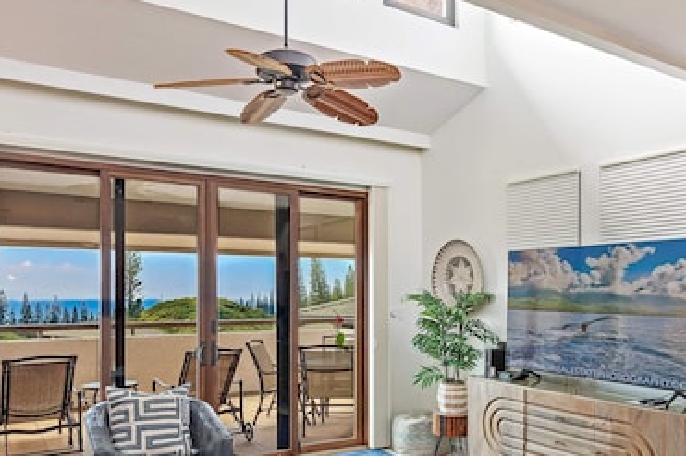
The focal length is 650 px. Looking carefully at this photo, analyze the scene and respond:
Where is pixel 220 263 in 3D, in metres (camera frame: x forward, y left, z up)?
(5.42, 0.98, -0.29)

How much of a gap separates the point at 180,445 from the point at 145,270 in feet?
5.18

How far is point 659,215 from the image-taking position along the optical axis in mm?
4048

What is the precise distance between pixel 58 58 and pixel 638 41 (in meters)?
3.65

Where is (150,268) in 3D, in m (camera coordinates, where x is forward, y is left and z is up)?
(5.14, 1.46, -0.32)

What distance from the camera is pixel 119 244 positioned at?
16.5 ft

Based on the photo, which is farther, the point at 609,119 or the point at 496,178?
the point at 496,178

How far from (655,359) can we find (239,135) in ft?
11.6

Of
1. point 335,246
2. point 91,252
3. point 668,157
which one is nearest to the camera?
point 668,157

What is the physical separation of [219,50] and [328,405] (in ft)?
10.4

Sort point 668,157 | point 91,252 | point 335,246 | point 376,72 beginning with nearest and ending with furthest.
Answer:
point 376,72, point 668,157, point 91,252, point 335,246

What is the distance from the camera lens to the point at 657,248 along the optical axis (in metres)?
3.68

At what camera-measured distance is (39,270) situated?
480cm

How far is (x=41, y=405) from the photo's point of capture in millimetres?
4779

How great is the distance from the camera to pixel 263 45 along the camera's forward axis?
4.63 m

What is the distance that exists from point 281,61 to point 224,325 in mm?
2918

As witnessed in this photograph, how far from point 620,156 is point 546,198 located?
2.26 feet

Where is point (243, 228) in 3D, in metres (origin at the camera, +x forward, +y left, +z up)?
(5.55, 0.82, -0.01)

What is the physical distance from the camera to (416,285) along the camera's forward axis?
6.19 m

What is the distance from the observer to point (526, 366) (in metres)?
4.49

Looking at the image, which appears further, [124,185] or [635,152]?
[124,185]

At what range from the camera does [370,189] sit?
5.97 meters
